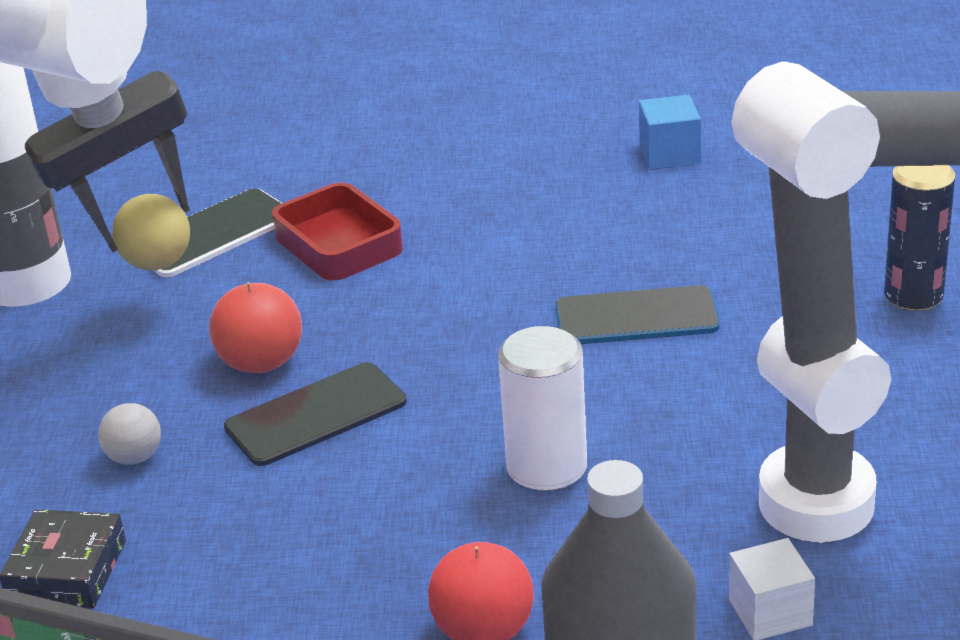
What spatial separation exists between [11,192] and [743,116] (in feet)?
2.488

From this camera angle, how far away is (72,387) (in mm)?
1623

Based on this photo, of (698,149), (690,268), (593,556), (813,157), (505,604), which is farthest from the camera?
(698,149)

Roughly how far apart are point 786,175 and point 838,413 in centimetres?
21.3

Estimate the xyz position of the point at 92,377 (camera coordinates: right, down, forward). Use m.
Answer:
(-0.349, 0.052, 1.634)

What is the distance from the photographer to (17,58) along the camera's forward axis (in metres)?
1.451

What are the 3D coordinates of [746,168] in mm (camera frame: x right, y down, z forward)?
(274, -155, 1861)

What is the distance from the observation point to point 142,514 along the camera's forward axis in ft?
4.830

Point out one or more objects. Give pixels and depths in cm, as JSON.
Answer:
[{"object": "cube", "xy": [670, 132], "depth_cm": 184.8}]

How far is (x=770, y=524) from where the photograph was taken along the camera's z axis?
1.405m

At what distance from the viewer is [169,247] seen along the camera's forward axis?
164.1cm

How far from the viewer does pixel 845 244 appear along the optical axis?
1.258 meters

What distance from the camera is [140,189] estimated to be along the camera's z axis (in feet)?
6.260

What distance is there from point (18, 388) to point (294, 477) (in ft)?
0.982

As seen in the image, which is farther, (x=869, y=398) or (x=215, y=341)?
(x=215, y=341)

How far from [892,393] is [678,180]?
0.402 metres

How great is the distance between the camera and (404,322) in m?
1.673
